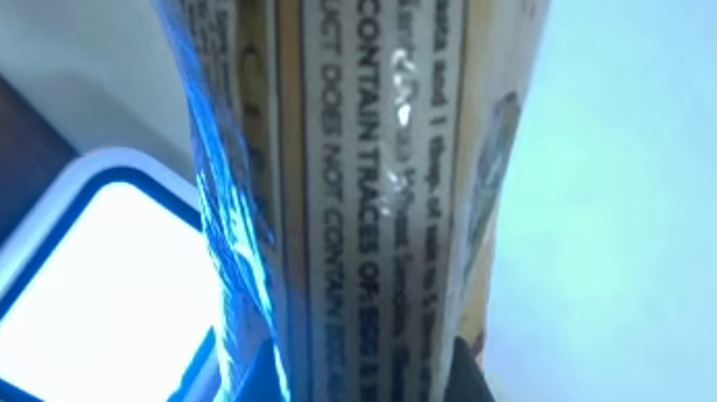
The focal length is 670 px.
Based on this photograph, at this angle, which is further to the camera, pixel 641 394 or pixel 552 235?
pixel 641 394

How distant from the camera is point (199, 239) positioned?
0.852 feet

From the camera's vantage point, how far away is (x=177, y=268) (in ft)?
0.832

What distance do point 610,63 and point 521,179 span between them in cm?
5.5

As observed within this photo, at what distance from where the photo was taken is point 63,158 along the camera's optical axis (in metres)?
0.322

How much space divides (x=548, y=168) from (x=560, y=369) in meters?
0.108

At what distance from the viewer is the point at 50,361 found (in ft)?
0.744

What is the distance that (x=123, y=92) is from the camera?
11.32 inches

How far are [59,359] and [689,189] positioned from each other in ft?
0.702

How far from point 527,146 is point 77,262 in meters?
0.158

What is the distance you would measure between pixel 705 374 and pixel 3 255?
0.853ft

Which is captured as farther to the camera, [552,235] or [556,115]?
[552,235]

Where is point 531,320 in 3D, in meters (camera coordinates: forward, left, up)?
(0.286, -0.072, -0.049)

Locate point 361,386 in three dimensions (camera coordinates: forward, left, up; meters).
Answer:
(0.063, 0.000, -0.017)

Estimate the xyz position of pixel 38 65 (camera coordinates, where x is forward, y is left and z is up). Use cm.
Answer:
(29.6, 14.3, 6.1)

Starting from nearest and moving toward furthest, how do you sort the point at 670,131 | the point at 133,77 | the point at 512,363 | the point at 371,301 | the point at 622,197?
the point at 371,301
the point at 670,131
the point at 622,197
the point at 133,77
the point at 512,363

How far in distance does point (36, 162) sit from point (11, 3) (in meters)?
0.075

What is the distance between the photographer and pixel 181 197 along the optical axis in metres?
0.256

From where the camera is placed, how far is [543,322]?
0.928ft

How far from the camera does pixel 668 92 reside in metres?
0.199

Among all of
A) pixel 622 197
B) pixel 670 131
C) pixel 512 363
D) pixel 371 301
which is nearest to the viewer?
pixel 371 301

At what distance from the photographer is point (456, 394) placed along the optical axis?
70mm

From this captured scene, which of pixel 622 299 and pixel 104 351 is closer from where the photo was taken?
pixel 104 351
